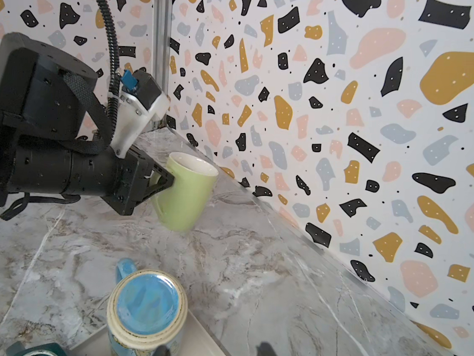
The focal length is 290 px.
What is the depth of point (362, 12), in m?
0.414
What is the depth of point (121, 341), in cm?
27.4
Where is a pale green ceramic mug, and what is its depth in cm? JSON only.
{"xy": [179, 204], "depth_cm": 44.3}
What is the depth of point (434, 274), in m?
0.458
